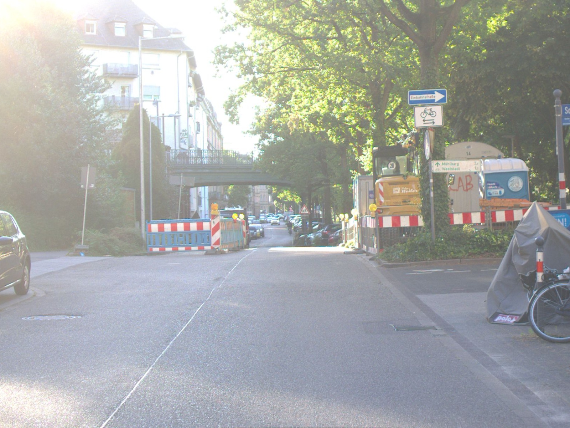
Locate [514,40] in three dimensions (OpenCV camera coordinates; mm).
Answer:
(7348, -5521, 38948)

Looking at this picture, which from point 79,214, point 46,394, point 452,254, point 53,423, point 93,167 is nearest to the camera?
point 53,423

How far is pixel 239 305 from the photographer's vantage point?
1727 cm

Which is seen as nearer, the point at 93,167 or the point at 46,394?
the point at 46,394

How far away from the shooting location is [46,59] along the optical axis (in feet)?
140

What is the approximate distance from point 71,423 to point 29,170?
3443 centimetres

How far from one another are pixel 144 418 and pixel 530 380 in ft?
11.5

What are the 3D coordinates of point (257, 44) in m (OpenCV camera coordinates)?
(-0.94, -5.70, 41.43)

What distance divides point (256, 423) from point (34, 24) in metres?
40.8

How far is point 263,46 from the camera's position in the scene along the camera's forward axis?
134ft

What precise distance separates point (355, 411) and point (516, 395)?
1536 mm

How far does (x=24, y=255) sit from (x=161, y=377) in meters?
9.71

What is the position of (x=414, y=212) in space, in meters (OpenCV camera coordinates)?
(3.30, -0.04, 31.02)

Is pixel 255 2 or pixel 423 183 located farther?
pixel 255 2

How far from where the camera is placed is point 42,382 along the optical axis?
1053 centimetres

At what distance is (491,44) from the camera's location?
37.2 metres

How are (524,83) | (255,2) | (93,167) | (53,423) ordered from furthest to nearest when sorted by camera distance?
(93,167) → (524,83) → (255,2) → (53,423)

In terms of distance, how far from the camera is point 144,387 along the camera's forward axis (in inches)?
387

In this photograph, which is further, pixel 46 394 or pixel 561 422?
pixel 46 394

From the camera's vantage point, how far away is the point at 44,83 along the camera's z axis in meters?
42.0

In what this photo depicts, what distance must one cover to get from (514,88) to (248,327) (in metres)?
31.0

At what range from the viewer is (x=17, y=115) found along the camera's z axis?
4429 centimetres

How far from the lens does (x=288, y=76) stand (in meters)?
42.2
